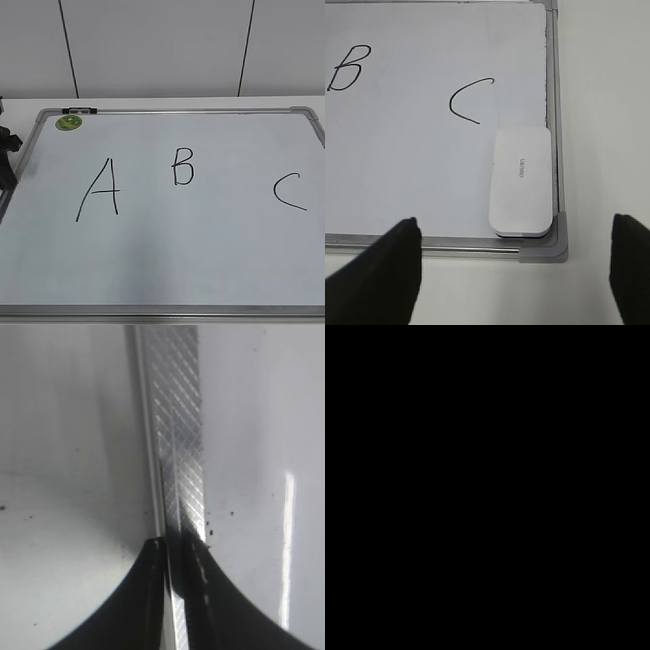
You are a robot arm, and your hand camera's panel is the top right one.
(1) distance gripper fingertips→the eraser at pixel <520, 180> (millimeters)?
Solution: The separation between the fingertips and the eraser at pixel <520, 180> measures 244 mm.
